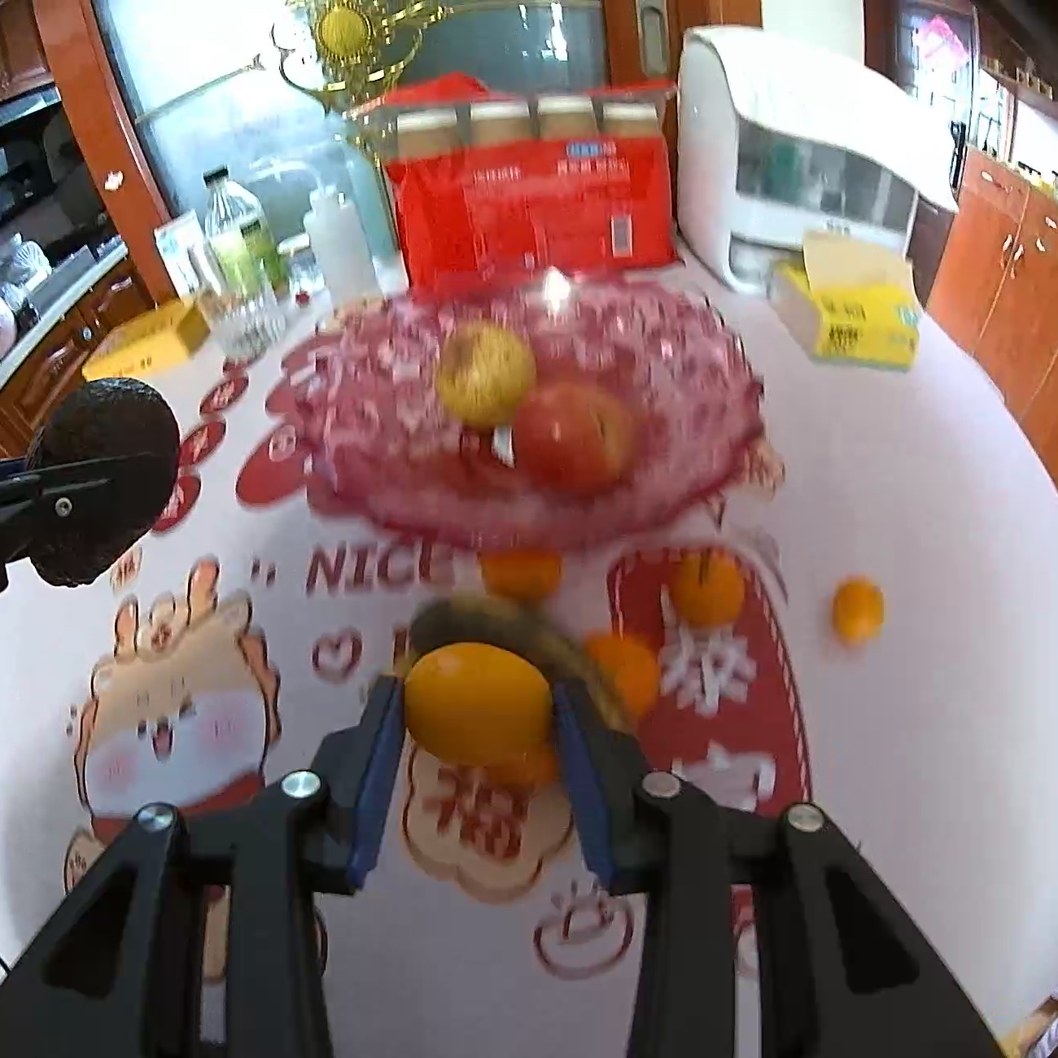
Operator: If the brown fuzzy fruit near column 108, row 423 were slid straight toward the red apple near column 575, row 440, would it move right or left across the image?
Robot: right
Operator: Counting sideways only, which of the yellow apple near column 486, row 375 or the brown fuzzy fruit near column 108, row 423 sits farther from the left side of the frame?
Robot: the yellow apple
Operator: Does the brown fuzzy fruit near column 108, row 423 fall short of being as far from the camera as the red apple near column 575, row 440?
Robot: yes
